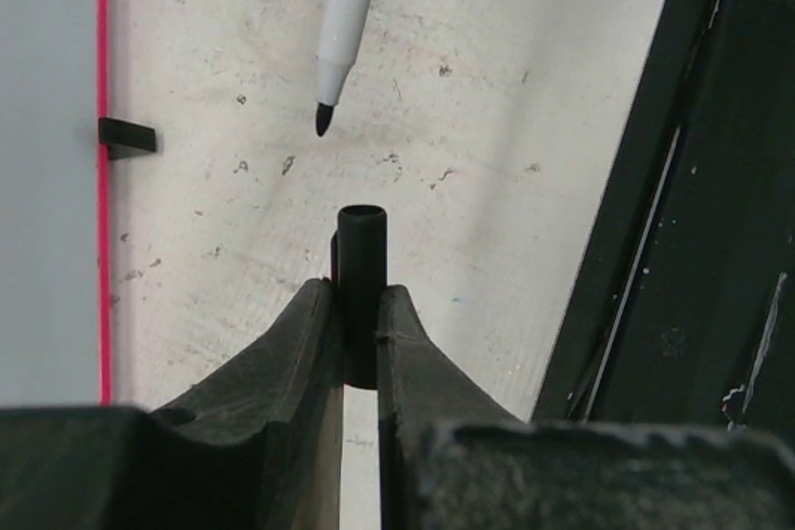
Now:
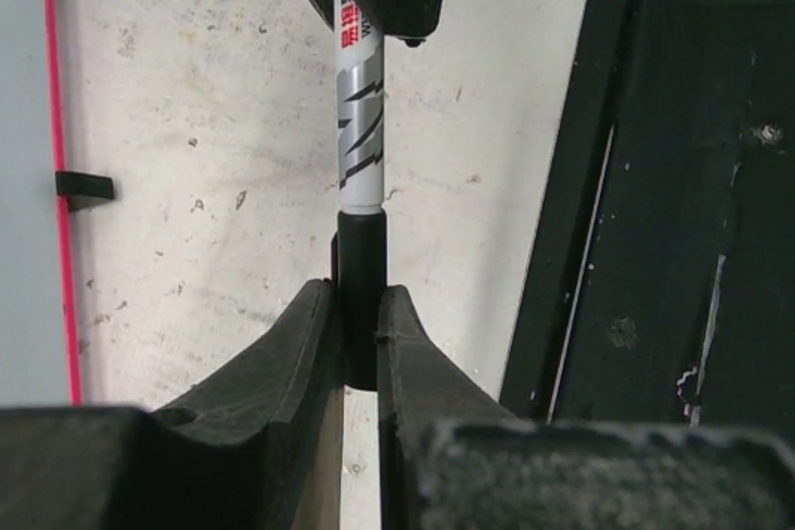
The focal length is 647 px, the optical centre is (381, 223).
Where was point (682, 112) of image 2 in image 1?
[757, 119]
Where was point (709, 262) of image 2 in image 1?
[769, 279]
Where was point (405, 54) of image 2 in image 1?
[472, 28]
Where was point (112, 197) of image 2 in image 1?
[153, 149]
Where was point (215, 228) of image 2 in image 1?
[258, 192]
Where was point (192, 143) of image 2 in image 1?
[241, 101]
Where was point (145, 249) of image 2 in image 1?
[183, 207]
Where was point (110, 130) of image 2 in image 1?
[156, 78]
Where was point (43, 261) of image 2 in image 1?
[80, 211]
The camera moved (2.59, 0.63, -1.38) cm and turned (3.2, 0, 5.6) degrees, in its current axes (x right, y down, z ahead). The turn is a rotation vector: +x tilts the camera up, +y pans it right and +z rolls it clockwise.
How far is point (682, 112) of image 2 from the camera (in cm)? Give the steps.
Same point in image 1: (757, 119)
Lens distortion: small
Corrected for the turn = (757, 119) rotated by (-3.2, 0, -5.6) degrees = (744, 120)
Parallax in x = 744 - 682 = 62 px
Pixels from centre = 744 - 381 = 363 px
Depth = (focal length * move right - pixels from centre * move ahead) / parallax = (647 * 2.59 - 363 * (-1.38)) / 62 = (1675.73 - (-500.94)) / 62 = 2176.67 / 62 = 35.1 cm
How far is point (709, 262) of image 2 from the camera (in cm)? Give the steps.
Same point in image 1: (769, 279)
Lens distortion: small
Corrected for the turn = (769, 279) rotated by (-3.2, 0, -5.6) degrees = (776, 277)
Parallax in x = 776 - 709 = 67 px
Pixels from centre = 776 - 381 = 395 px
Depth = (focal length * move right - pixels from centre * move ahead) / parallax = (647 * 2.59 - 395 * (-1.38)) / 67 = (1675.73 - (-545.1)) / 67 = 2220.83 / 67 = 33.1 cm
